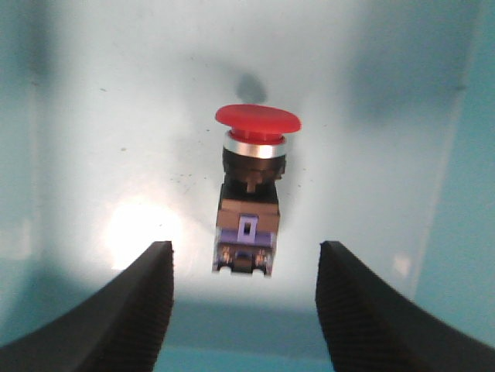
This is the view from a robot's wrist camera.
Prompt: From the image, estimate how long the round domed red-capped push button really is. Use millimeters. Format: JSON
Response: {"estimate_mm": 35}

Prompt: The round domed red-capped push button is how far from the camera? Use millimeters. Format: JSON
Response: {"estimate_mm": 155}

